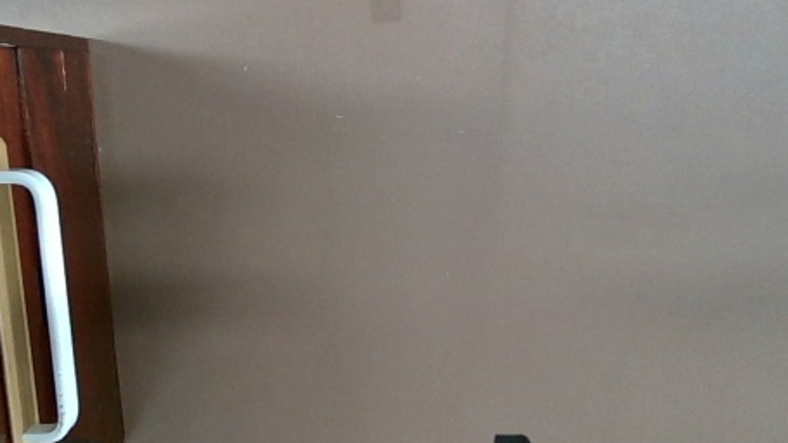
Which way should you move, and how far in each direction, so you point directly at the white bar handle? In cm, please.
16.8 centimetres to the left; 13.0 centimetres down
